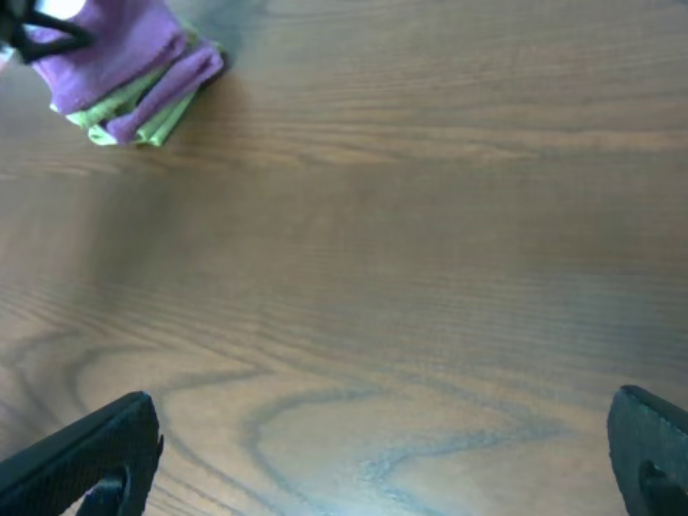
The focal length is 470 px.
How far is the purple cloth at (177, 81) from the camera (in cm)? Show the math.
Real size ≈ 14.7 cm
Edge pixels: (112, 135), (218, 49)
Size in the image = √((218 − 112)² + (135 − 49)²) = 136 px
Distance from the camera = focal length × real size / size in the image = 470 × 14.7 / 136 = 50.8 cm
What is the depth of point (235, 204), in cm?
42.5
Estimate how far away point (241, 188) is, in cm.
43.1
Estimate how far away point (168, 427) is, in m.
0.34
